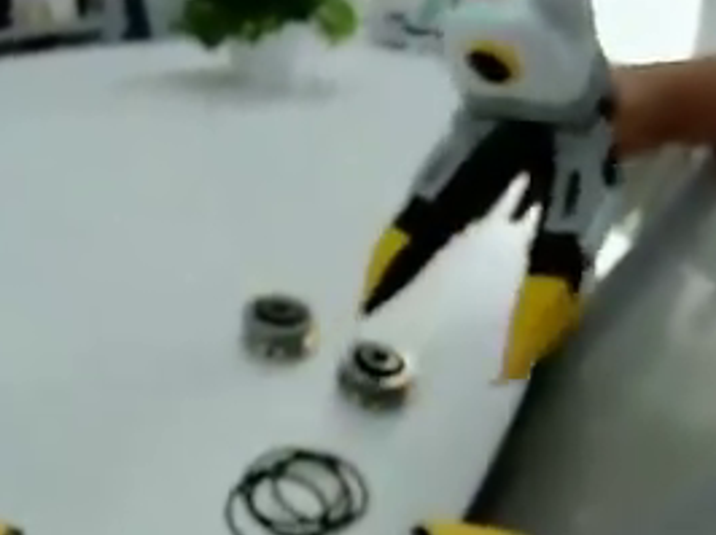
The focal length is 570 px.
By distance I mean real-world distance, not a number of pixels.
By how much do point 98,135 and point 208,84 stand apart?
38.4 cm

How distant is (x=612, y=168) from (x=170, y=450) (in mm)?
248

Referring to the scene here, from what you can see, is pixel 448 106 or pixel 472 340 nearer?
pixel 472 340

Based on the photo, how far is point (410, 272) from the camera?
1.020 feet

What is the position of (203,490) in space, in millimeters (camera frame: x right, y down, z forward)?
(-63, 97, 227)

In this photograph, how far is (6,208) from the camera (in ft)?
1.373

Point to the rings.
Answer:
(297, 496)

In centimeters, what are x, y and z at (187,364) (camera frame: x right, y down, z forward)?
(-9.2, 5.4, 29.9)

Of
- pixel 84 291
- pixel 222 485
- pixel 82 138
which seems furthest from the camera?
pixel 82 138

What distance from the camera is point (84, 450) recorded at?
0.748 ft

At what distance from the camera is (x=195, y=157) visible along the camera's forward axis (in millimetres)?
598

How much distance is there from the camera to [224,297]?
14.38 inches

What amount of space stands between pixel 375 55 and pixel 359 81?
1.867 ft

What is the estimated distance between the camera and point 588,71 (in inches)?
9.51

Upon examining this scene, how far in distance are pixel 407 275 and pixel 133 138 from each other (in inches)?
18.27

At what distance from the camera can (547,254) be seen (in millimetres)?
253

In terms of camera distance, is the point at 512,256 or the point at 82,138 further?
the point at 82,138

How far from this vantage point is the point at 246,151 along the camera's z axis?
646 millimetres
